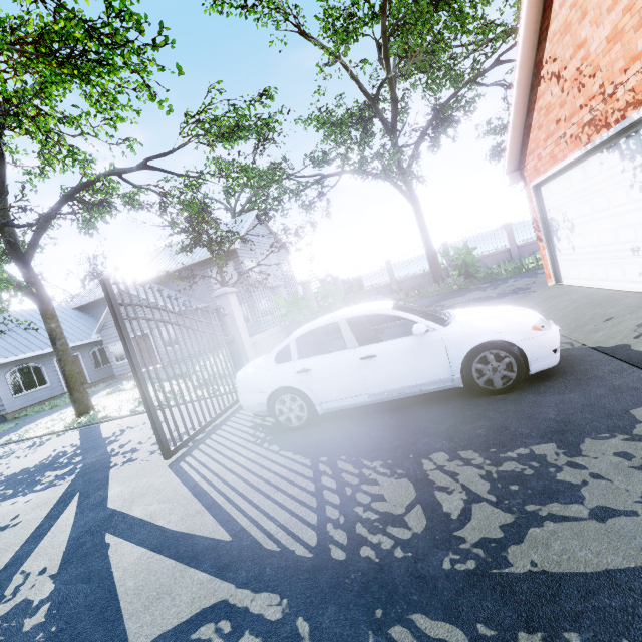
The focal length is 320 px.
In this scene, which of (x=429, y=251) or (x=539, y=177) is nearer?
(x=539, y=177)

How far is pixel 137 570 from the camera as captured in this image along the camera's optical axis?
2.77m

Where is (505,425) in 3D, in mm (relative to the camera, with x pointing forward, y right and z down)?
(3252, 1865, 1062)

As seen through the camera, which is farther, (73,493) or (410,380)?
(73,493)

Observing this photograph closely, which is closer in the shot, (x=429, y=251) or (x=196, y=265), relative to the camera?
(x=429, y=251)

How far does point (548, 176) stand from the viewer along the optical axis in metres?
7.15

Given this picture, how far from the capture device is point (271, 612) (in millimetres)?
2016

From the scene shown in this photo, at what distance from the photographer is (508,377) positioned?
3.93 metres

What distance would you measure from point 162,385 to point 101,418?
23.9 ft

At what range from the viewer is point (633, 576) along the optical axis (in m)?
1.62

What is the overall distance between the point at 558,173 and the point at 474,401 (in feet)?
19.3

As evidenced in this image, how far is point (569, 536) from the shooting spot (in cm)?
193

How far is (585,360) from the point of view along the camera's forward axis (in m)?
4.15

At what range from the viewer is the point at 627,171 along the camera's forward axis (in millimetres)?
4895

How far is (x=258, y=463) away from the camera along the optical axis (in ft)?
13.3

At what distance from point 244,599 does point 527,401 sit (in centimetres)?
330

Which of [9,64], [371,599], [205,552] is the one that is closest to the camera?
[371,599]

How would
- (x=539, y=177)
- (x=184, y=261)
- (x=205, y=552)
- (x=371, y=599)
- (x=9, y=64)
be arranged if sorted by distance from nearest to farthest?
(x=371, y=599) → (x=205, y=552) → (x=539, y=177) → (x=9, y=64) → (x=184, y=261)

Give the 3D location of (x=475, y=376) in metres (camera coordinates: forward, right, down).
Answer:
(3.95, 1.91, 0.68)

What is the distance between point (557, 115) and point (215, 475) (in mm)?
8474

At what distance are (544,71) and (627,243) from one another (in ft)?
11.9

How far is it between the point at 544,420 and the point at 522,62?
23.1ft

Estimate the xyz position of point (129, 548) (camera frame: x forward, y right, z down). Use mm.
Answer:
(3109, -1851, 2201)
